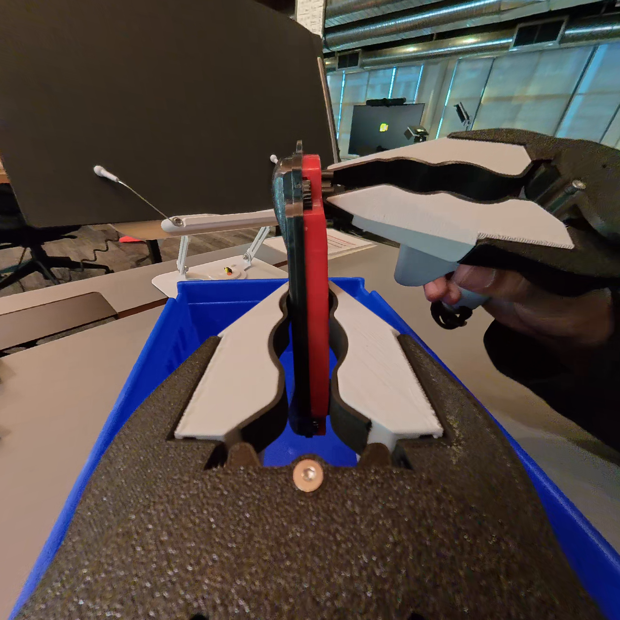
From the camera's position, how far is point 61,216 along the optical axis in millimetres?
277

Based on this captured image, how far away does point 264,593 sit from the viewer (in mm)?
38

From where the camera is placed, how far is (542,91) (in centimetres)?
453.1

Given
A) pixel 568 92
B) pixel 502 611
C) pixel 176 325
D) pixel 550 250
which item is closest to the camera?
pixel 502 611

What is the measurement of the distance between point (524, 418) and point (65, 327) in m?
0.579

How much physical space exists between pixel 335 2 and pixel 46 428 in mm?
6018

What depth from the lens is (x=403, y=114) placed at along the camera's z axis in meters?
4.630

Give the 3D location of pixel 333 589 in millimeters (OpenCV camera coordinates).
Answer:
(3, 42, 39)

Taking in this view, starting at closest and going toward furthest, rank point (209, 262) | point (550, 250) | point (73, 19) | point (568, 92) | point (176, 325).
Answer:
point (550, 250)
point (176, 325)
point (73, 19)
point (209, 262)
point (568, 92)

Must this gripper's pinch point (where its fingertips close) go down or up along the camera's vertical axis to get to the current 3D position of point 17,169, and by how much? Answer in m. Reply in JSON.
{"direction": "up", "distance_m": 0.124}

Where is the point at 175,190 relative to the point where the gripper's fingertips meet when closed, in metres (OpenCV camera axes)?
(-0.175, -0.142, 0.187)

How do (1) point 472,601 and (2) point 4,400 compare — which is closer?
(1) point 472,601

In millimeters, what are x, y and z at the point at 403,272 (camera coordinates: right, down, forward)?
(53, -21, 148)

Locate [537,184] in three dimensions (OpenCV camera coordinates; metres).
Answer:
(0.116, -0.064, 0.132)

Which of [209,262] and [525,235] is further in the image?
[209,262]

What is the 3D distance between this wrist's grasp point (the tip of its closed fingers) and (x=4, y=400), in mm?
334

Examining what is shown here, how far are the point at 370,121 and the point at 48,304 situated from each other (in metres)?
5.973

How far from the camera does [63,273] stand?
1.920 meters

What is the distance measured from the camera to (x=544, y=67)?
4.420m

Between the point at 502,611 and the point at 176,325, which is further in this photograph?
the point at 176,325

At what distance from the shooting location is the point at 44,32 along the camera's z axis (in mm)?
261

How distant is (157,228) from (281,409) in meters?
0.347

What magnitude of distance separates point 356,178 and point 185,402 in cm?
12.2

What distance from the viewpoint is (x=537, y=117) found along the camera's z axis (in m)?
4.666

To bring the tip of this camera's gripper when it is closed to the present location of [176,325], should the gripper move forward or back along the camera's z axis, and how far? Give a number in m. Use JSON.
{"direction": "forward", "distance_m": 0.090}

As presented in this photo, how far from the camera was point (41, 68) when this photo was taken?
26.2 centimetres
